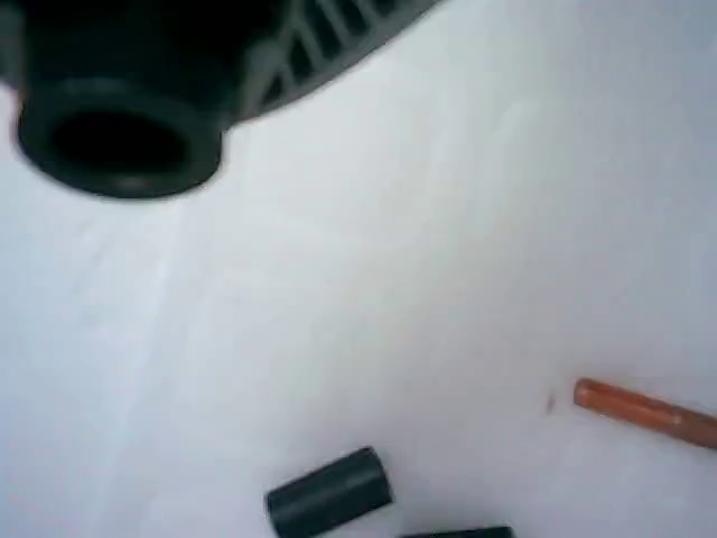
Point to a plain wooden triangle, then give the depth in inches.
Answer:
I can't answer that: there isn't a plain wooden triangle in the photo.
Could you estimate how far the black sleeve located at <329, 494> is from the camera? A rough figure will do. Tell me briefly.
Answer:
I'd say 11 inches.
the depth at pixel <341, 479>? A rough figure will do. Tell me briefly.
Answer:
Estimated at 11 inches.
Estimate the distance that separates pixel <257, 430> and pixel <400, 452>. A rough figure will do. Tell me briefly.
Answer:
Estimated: 3 inches.
